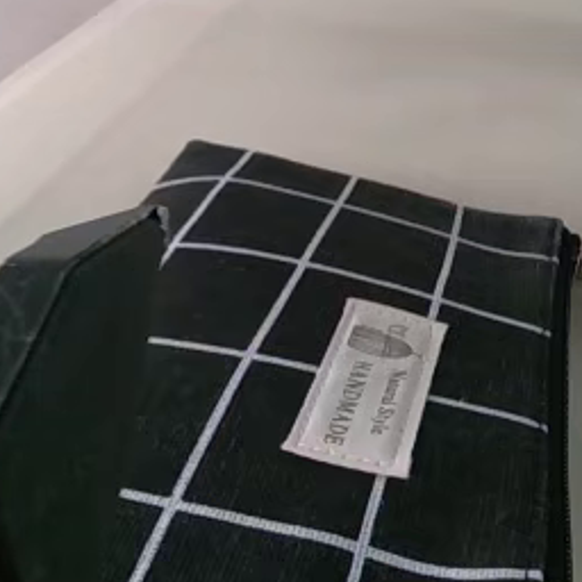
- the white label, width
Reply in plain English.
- Something like 0.025 m.
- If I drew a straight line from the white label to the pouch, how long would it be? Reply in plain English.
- My estimate is 0.024 m.
